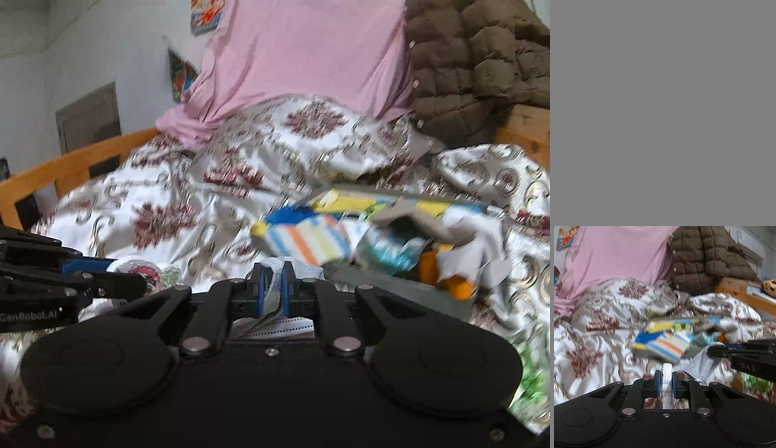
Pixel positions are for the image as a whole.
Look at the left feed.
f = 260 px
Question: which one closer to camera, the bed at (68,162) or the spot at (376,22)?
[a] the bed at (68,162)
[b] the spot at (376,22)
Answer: [a]

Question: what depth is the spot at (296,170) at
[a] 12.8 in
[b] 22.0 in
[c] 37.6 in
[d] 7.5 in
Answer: [b]

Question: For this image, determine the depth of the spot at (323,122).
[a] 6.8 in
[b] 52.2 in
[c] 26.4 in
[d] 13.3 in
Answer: [c]

